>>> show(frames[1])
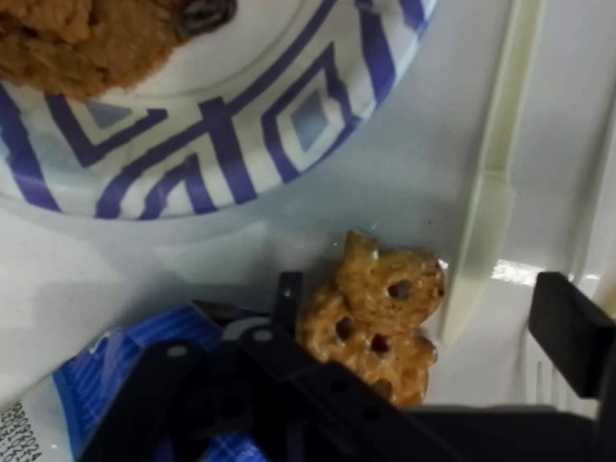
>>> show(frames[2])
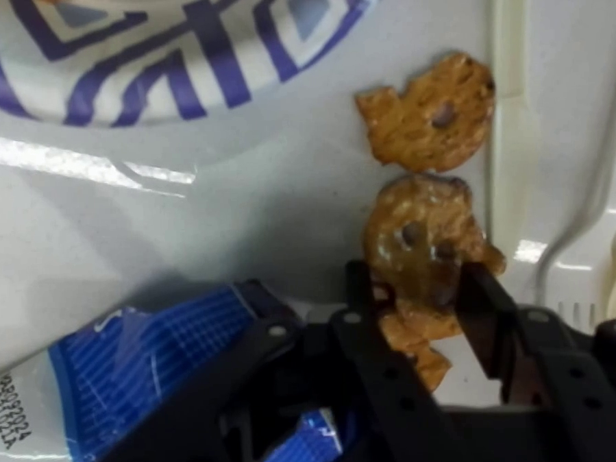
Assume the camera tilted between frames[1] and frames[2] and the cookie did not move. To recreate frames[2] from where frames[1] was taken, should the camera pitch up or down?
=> down
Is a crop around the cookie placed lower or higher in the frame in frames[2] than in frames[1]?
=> higher
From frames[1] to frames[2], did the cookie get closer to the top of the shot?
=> yes
